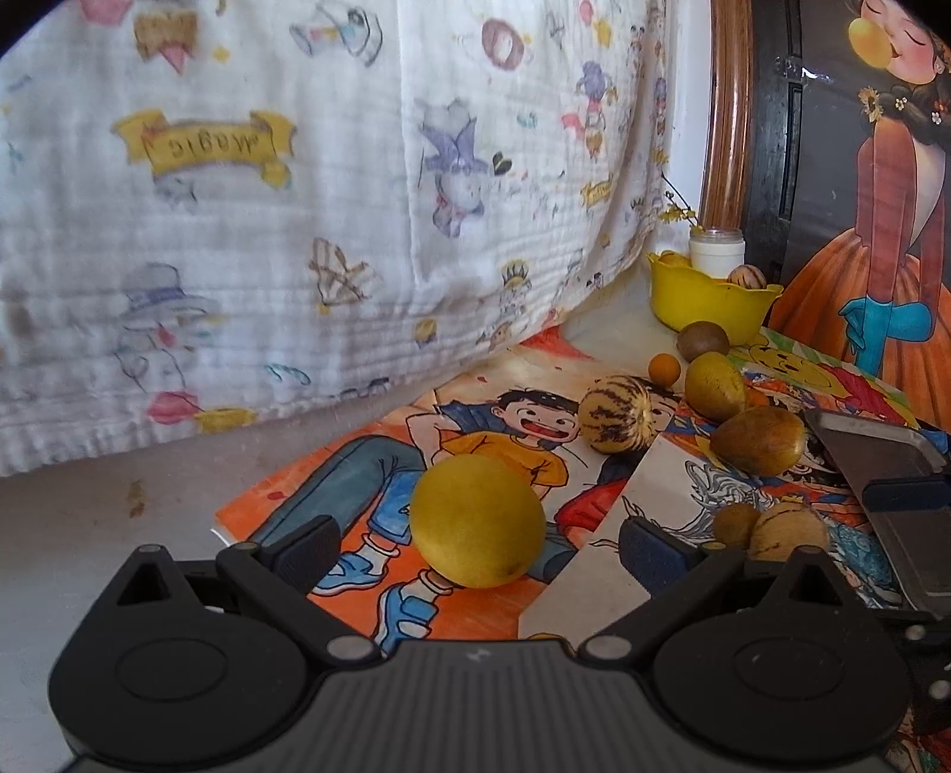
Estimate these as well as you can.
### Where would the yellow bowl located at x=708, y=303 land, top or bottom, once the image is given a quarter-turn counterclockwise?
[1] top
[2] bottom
1

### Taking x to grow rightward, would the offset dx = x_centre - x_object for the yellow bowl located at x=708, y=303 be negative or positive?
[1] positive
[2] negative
2

